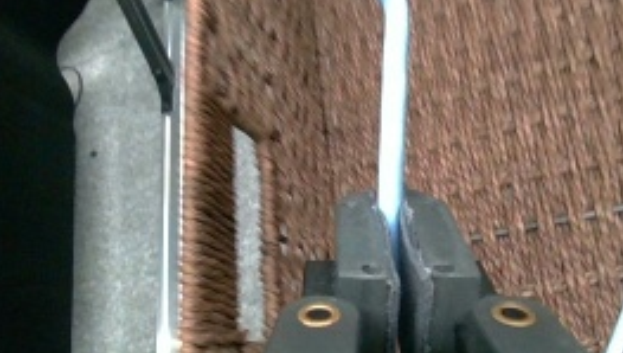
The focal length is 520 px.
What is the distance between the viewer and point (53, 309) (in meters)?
1.036

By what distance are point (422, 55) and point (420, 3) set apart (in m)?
0.033

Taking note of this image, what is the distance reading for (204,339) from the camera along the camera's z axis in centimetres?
15.1

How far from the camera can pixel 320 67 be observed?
297 millimetres

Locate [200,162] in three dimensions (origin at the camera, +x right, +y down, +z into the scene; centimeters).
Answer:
(-3.5, -0.4, 16.7)

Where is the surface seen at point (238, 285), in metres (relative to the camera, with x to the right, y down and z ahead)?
(-0.025, 0.037, 0.173)

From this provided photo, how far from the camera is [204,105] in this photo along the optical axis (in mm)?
176

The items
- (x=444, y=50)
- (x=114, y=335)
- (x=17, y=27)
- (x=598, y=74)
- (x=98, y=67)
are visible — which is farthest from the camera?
(x=98, y=67)

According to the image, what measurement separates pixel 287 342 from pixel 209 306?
0.313 ft

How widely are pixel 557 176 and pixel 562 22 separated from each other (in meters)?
0.080

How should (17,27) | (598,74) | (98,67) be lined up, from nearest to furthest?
(598,74) → (17,27) → (98,67)

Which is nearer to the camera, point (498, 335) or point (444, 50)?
point (498, 335)

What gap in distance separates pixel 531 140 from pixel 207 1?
157 millimetres

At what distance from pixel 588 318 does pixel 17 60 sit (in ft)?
3.938

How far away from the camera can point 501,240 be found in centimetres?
23.1

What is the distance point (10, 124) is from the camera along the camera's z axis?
1055 mm

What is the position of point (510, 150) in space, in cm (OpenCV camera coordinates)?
(9.5, -1.2, 24.3)

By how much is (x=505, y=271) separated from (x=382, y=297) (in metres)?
0.168

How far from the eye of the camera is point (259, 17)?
233mm

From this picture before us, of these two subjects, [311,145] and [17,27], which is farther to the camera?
[17,27]

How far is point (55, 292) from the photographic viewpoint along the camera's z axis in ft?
3.456

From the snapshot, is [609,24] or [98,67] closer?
[609,24]

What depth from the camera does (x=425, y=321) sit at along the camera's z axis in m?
0.077
